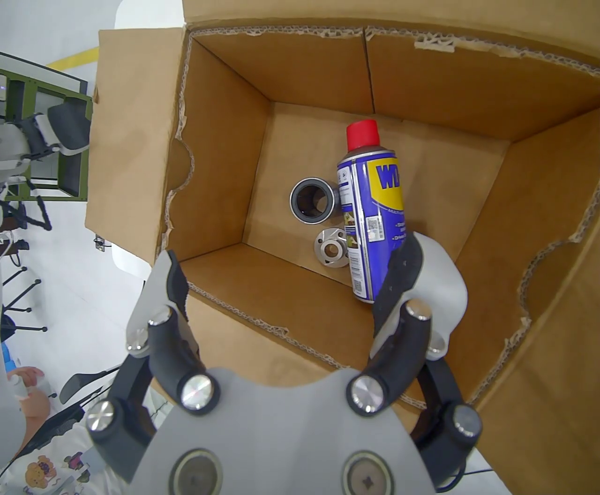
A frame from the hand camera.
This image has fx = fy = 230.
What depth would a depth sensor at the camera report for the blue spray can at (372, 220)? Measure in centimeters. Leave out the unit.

22.8

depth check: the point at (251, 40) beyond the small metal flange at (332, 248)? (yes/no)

No.

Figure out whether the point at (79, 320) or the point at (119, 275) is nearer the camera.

point at (119, 275)

